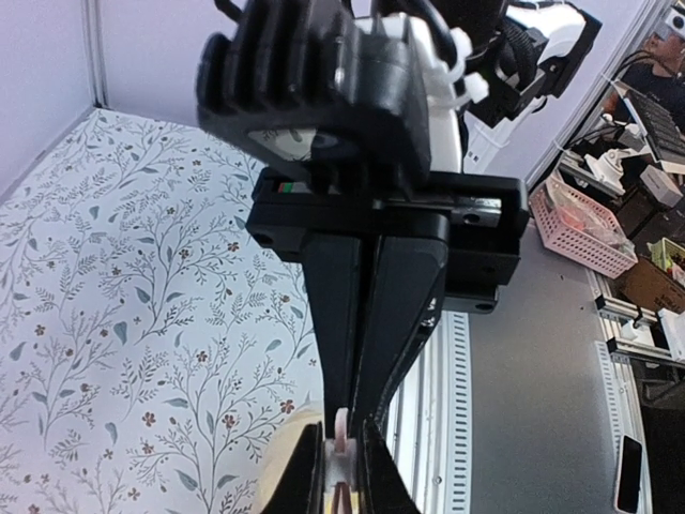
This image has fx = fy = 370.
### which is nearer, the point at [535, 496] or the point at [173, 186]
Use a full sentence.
Of the point at [535, 496] and the point at [173, 186], the one in front from the camera's view is the point at [535, 496].

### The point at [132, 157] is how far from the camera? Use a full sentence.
The depth of the point at [132, 157] is 59.4 centimeters.

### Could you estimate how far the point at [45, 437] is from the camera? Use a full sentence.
The point at [45, 437] appears at a camera distance of 29.5 centimeters.

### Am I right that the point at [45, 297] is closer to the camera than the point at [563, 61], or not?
no

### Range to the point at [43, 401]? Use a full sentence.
Looking through the camera, the point at [43, 401] is about 31.9 centimeters away.

